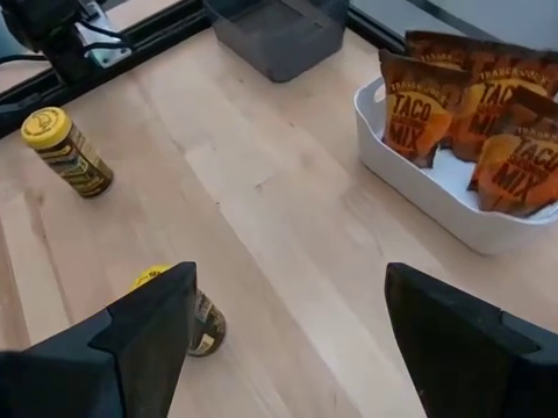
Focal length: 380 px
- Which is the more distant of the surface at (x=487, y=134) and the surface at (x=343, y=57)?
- the surface at (x=343, y=57)
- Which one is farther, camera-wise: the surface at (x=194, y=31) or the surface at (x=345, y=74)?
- the surface at (x=194, y=31)
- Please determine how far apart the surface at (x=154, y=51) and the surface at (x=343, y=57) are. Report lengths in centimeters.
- about 29.0 cm
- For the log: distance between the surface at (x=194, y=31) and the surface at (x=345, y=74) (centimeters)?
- about 26.1 cm
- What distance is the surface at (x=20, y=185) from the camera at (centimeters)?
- about 47.2 cm
